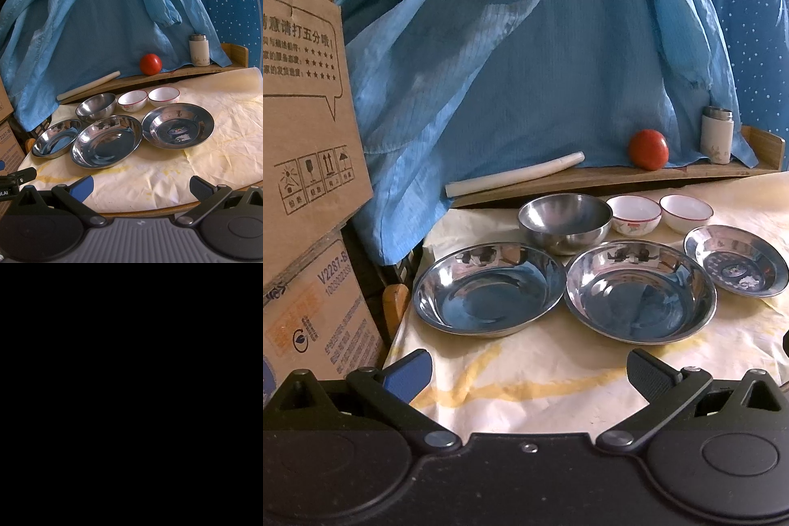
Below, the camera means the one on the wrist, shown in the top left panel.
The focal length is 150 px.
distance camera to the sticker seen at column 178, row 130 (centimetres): 32
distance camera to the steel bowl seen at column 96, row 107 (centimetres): 44
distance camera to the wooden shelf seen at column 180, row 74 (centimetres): 42
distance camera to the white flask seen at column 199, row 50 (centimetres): 39
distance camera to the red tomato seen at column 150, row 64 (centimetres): 41
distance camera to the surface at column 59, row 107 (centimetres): 49
